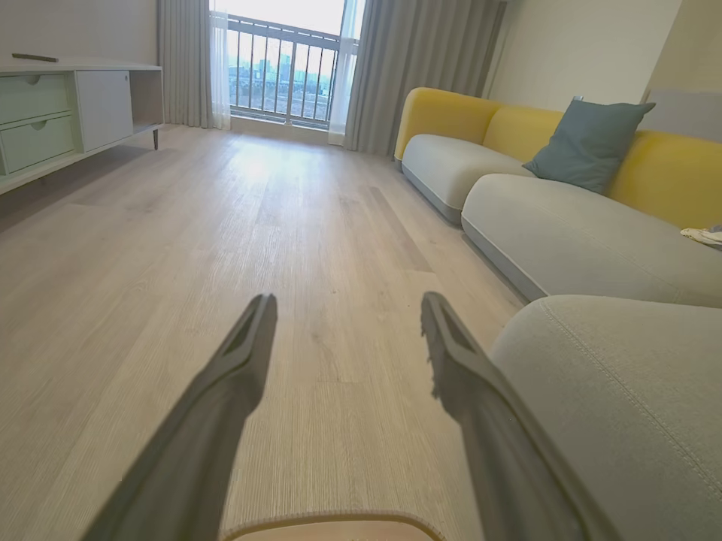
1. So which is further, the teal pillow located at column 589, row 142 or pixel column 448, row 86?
pixel column 448, row 86
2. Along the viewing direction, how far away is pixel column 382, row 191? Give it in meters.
2.333 m
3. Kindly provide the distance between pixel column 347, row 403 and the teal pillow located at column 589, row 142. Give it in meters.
1.617 m
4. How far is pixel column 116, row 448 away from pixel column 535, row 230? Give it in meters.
1.307 m
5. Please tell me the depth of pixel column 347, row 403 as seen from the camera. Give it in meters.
0.787 m
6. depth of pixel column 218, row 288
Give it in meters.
1.079 m
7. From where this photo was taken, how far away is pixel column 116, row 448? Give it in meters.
0.613 m
